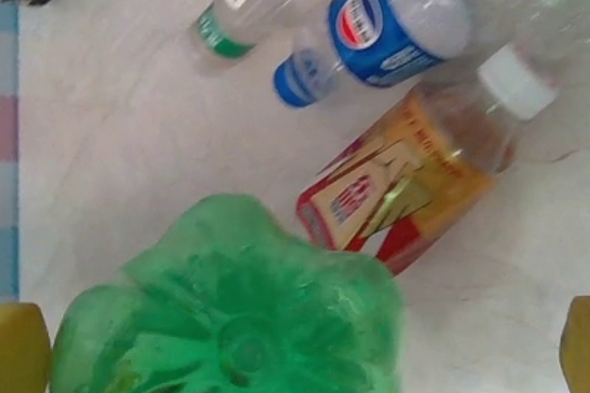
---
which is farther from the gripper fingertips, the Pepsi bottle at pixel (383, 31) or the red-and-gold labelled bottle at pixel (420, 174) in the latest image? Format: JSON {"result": "Pepsi bottle"}
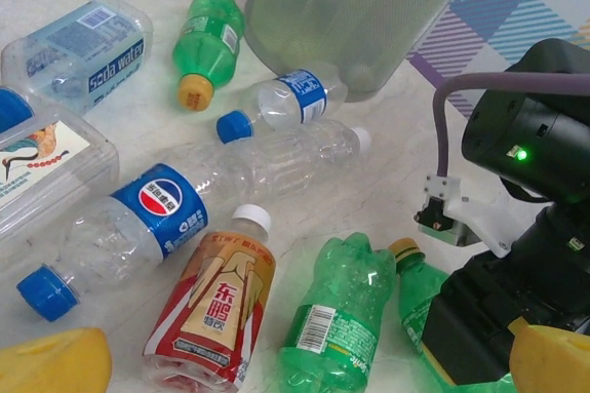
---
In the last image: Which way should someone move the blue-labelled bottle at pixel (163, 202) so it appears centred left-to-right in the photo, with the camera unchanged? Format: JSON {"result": "right"}
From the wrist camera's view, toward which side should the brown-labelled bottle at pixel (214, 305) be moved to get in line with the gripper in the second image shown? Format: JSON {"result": "right"}
